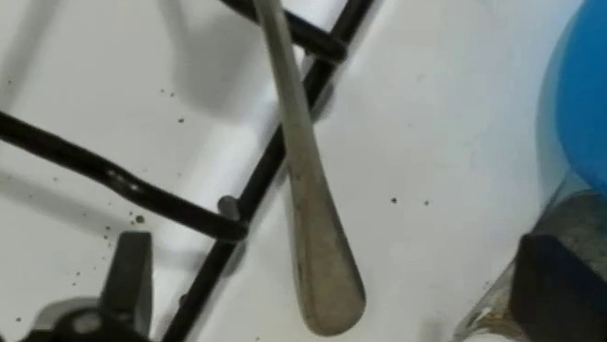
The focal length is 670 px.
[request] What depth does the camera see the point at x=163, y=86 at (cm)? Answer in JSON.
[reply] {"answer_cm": 22.2}
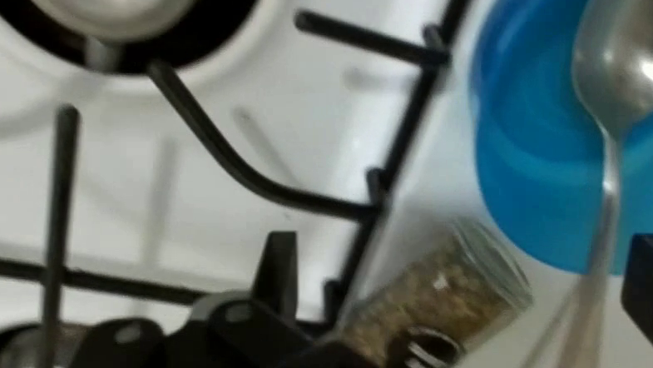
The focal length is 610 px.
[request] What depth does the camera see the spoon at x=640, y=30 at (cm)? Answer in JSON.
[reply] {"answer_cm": 19.6}
